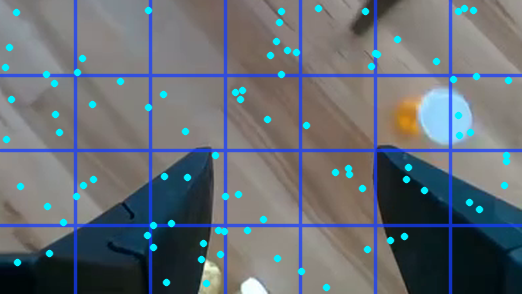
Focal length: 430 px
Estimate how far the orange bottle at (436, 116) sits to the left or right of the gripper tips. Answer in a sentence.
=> The lateral move that lines the hand up with the orange bottle at (436, 116) is 80 mm right.
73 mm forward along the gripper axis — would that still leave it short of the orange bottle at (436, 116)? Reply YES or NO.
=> YES
